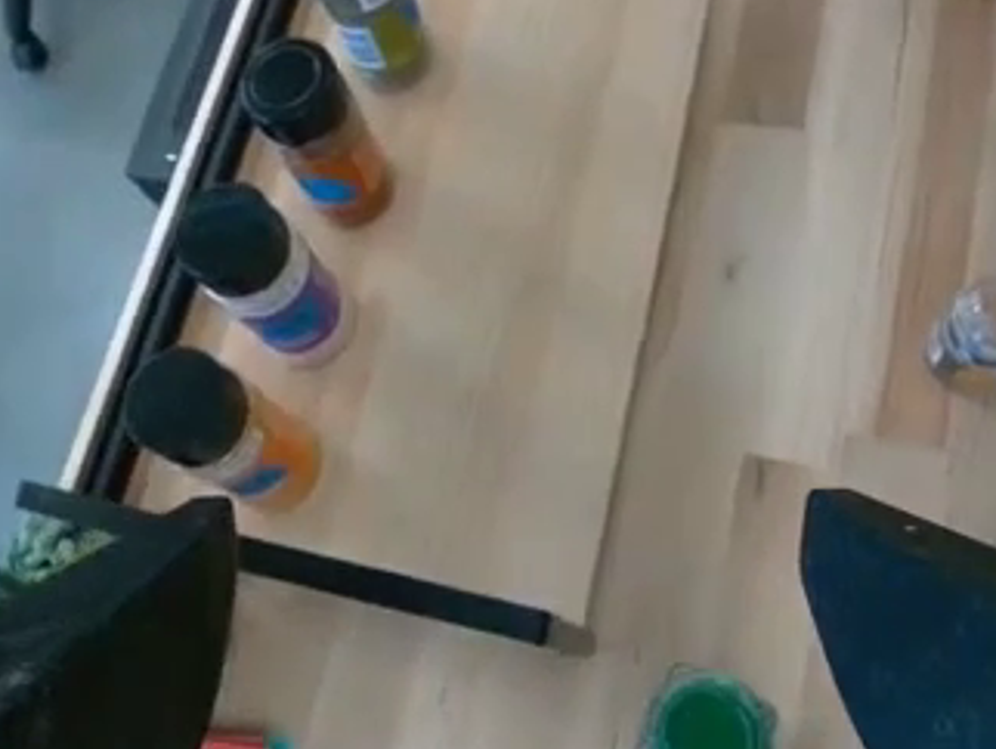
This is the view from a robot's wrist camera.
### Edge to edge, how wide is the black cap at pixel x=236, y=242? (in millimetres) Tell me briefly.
I'd say 47 millimetres.

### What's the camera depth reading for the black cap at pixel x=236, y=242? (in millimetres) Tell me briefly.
About 408 millimetres from the camera.

